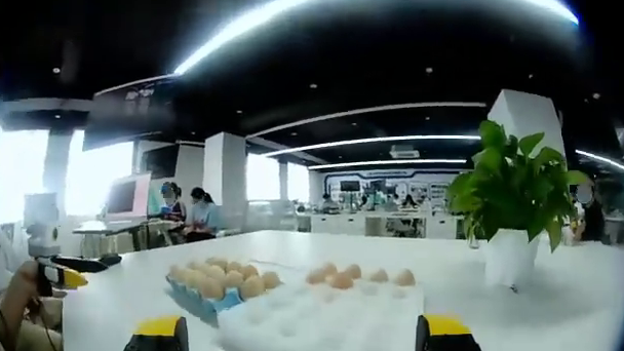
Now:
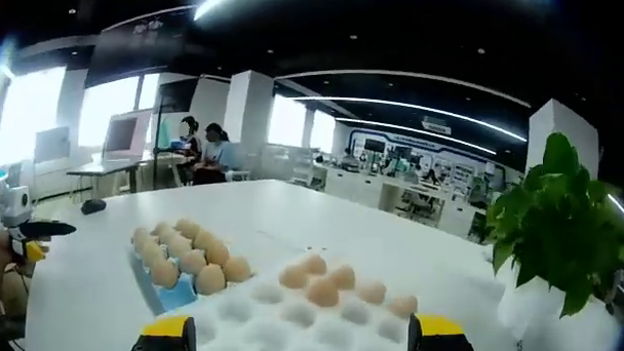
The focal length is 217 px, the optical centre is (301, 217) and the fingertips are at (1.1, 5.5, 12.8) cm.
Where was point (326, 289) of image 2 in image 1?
[343, 278]
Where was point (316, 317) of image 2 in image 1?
[340, 296]
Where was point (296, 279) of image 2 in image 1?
[317, 278]
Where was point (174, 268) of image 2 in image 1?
[219, 286]
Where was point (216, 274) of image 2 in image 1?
[255, 283]
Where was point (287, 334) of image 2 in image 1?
[321, 308]
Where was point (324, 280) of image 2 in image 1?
[341, 273]
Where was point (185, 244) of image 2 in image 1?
[220, 271]
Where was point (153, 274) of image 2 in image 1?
[202, 292]
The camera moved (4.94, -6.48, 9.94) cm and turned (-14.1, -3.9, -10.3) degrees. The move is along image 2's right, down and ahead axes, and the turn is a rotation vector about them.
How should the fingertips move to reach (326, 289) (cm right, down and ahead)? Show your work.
Match in image 1: (343, 278)
Lens distortion: small
With the camera's turn undone = (343, 278) rotated by (14.1, 3.9, 10.3) degrees = (350, 231)
Parallax in y = 231 - 289 = -58 px
Pixels from centre = 231 - 217 = 14 px
Depth = (focal length × move down - pixels from centre × move ahead) / parallax = (217 × (-6.48) - 14 × 9.94) / (-58) = (-1406.16 - 139.16) / (-58) = -1545.32 / (-58) = 26.6 cm
Right of the camera ≈ 3.1 cm
Down from the camera ≈ 9.2 cm
From the fingertips = (right, down, depth) - fingertips = (3.1, 9.2, 26.6) - (1.1, 5.5, 12.8) = (2.0, 3.7, 13.8) cm
Is that point where the fingertips would close? no
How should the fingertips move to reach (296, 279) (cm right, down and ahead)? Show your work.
Match in image 1: (317, 278)
Lens distortion: small
With the camera's turn undone = (317, 278) rotated by (14.1, 3.9, 10.3) degrees = (325, 227)
Parallax in y = 227 - 279 = -52 px
Pixels from centre = 227 - 217 = 10 px
Depth = (focal length × move down - pixels from centre × move ahead) / parallax = (217 × (-6.48) - 10 × 9.94) / (-52) = (-1406.16 - 99.4) / (-52) = -1505.56 / (-52) = 29.0 cm
Right of the camera ≈ -0.8 cm
Down from the camera ≈ 8.5 cm
From the fingertips = (right, down, depth) - fingertips = (-0.8, 8.5, 29.0) - (1.1, 5.5, 12.8) = (-1.9, 3.0, 16.2) cm
Is that point where the fingertips would close? no
